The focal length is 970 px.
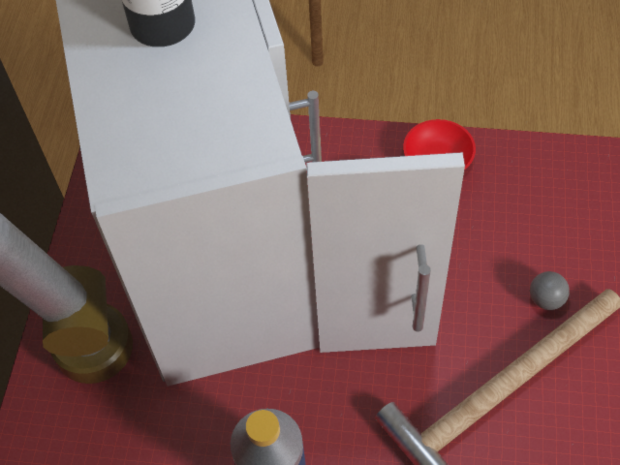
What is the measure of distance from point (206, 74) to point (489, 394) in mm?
445

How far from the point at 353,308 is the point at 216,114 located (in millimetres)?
270

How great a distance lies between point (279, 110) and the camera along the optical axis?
820mm

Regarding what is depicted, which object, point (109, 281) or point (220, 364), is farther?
point (109, 281)

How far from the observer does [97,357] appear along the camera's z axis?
1040 millimetres

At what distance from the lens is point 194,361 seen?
3.363ft

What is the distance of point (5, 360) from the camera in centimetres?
134.0

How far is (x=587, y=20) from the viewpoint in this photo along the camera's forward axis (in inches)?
96.52

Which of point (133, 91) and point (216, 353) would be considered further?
point (216, 353)

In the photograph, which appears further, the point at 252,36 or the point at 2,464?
the point at 2,464

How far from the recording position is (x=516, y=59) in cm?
239.3

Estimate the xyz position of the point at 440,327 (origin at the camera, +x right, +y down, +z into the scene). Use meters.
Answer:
(0.145, 0.106, 1.081)

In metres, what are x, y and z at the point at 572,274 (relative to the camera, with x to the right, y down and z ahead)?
(0.300, 0.048, 1.110)

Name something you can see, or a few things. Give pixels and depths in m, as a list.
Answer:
- bowl (440, 139): 1.213 m
- bottle (267, 440): 0.868 m
- ball (549, 291): 1.056 m

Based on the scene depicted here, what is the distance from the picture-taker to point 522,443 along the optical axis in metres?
1.01

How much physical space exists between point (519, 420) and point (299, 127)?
46.1 cm

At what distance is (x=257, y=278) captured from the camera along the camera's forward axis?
914 millimetres

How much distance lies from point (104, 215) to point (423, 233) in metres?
0.28
